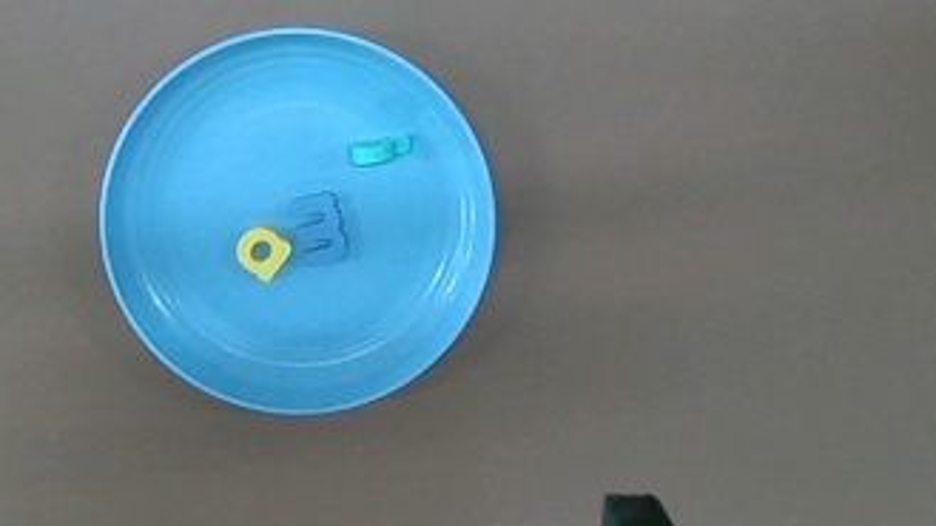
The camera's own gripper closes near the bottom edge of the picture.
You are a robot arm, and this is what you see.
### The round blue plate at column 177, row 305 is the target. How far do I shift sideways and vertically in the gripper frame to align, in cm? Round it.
The gripper should go 8 cm to the left and 8 cm down.

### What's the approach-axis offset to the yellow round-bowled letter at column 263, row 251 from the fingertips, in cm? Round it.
The yellow round-bowled letter at column 263, row 251: 40 cm.

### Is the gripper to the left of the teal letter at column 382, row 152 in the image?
Yes.

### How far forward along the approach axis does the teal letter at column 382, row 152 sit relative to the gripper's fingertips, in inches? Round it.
About 16 in.

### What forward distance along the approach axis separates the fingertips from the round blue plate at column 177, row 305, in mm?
Approximately 402 mm.

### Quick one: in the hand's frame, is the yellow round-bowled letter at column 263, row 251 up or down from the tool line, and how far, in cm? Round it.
It's 5 cm down.

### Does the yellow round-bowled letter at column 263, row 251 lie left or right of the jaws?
It's left for the yellow round-bowled letter at column 263, row 251.

